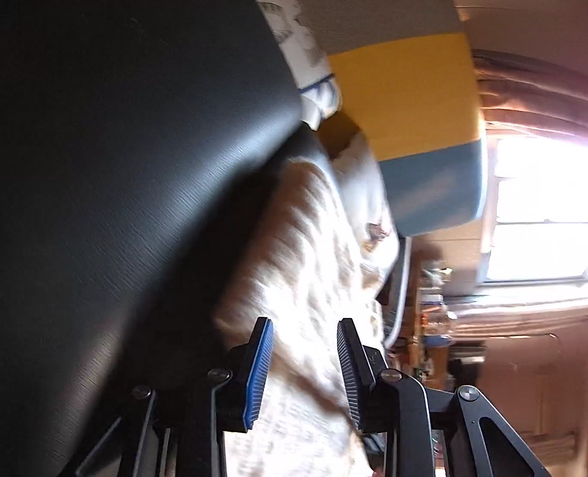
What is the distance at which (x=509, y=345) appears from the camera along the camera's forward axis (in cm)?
172.0

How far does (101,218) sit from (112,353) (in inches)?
2.54

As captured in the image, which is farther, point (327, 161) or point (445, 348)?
point (445, 348)

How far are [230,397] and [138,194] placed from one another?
106mm

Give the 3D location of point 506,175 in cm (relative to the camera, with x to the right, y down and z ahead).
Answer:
(105.9, -34.1, 97.4)

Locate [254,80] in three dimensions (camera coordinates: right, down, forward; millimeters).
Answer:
(-36, -139, 199)

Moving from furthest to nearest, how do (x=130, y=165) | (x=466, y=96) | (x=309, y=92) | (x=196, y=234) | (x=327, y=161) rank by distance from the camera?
(x=466, y=96)
(x=309, y=92)
(x=327, y=161)
(x=196, y=234)
(x=130, y=165)

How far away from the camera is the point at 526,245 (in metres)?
1.161

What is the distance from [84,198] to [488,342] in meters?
2.749

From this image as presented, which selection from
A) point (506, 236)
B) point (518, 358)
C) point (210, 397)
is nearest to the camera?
point (210, 397)

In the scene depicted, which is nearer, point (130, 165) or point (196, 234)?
point (130, 165)

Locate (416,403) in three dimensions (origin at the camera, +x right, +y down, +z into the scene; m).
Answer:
(0.034, 0.046, 0.057)

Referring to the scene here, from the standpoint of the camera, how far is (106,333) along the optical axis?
0.095 meters

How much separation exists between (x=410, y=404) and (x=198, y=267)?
0.132m

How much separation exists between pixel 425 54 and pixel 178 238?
0.810 metres

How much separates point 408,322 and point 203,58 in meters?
1.320

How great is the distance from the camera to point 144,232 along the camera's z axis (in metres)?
0.120

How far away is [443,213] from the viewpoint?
90.9cm

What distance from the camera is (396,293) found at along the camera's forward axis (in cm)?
87.2

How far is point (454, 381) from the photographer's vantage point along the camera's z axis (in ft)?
6.456

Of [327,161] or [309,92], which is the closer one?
[327,161]

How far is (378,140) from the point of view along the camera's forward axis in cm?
76.8

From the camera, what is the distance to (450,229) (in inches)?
49.38
